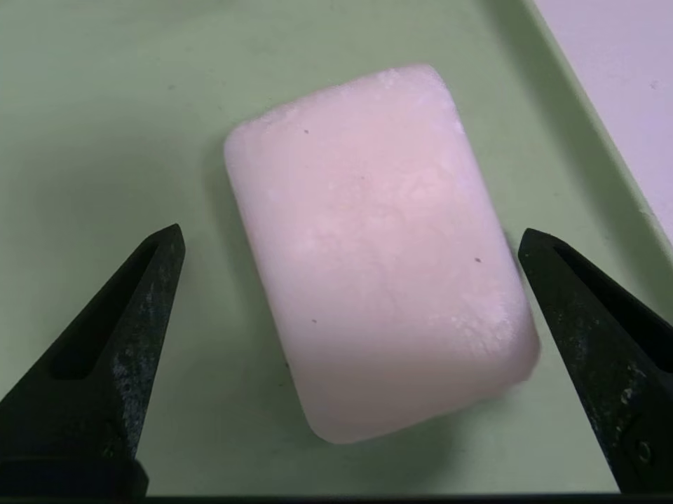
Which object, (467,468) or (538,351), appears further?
(467,468)

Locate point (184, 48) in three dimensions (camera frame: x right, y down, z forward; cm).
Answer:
(-4.7, -6.3, 13.8)

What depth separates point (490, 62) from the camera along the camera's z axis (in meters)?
0.141

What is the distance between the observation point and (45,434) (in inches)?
2.45

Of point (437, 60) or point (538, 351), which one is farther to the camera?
point (437, 60)

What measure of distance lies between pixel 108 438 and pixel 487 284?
83mm

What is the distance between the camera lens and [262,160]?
0.108 meters

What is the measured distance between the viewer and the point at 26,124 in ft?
0.441

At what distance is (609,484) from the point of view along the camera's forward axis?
130 millimetres

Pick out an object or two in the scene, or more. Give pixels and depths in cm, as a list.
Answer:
- white sponge-like block (373,246): 10.6 cm
- green tray (8,140): 13.4 cm

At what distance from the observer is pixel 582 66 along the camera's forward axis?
0.472ft

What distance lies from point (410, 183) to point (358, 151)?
0.57 inches

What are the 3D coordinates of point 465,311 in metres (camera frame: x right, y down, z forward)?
(0.030, 0.014, 0.105)

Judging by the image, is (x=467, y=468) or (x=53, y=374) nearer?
(x=53, y=374)

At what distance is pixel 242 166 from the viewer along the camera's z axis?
0.355 feet

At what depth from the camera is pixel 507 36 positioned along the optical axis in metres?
0.141

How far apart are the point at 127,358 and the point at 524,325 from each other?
8.6 cm

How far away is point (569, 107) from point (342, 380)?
106 millimetres
